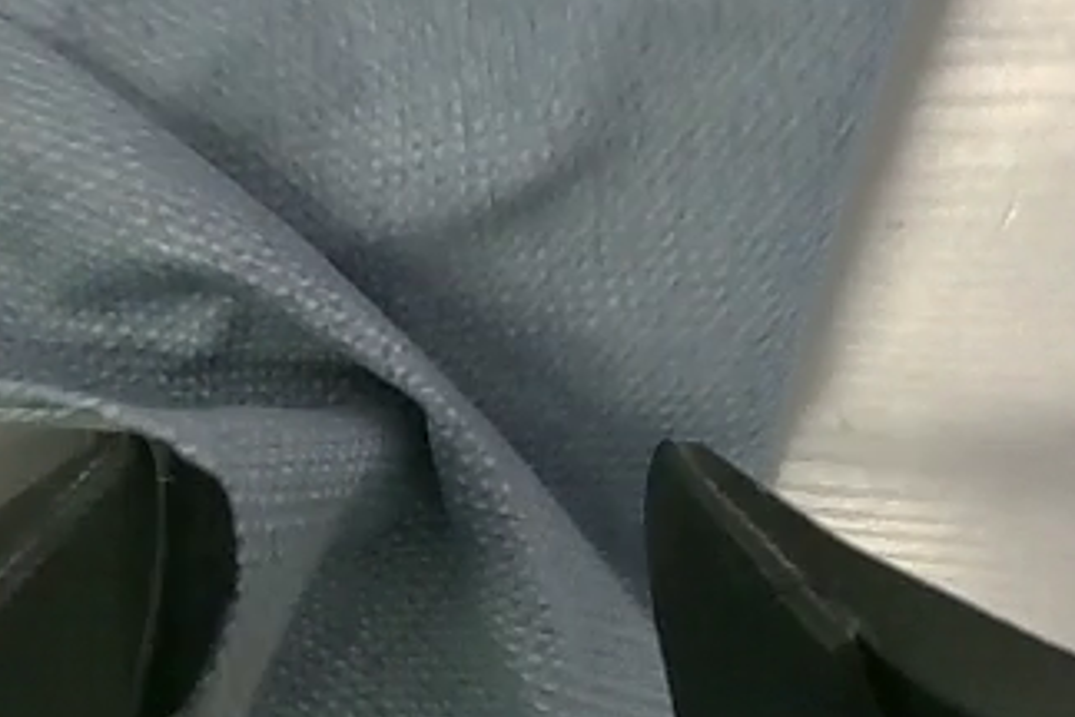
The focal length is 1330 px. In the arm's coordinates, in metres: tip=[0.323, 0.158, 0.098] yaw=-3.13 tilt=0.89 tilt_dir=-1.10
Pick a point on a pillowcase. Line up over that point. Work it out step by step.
Pillowcase: pixel (442, 220)
Where the gripper would land: (376, 456)
Offset right in the picture ≈ -0.006 m (as if seen from straight overhead; perspective puts the point's pixel right of the landing spot)
Offset up in the picture ≈ 0.025 m
Picture right, in the arm's axes = (cos(yaw), sin(yaw)) = (cos(-3.13), sin(-3.13)) = (-1.000, -0.012)
Picture up, in the arm's axes = (-sin(yaw), cos(yaw)) = (0.012, -1.000)
Move = offset right * picture right + offset up * picture up = -0.006 * (-1.000, -0.012) + 0.025 * (0.012, -1.000) = (0.006, -0.025) m
New position = tip + move = (0.323, 0.158) + (0.006, -0.025) = (0.329, 0.133) m
Length of the move = sqrt(0.006^2 + (-0.025)^2) = 0.026 m
Lined up already (within 0.02 m)? 0.026 >= 0.02, so no
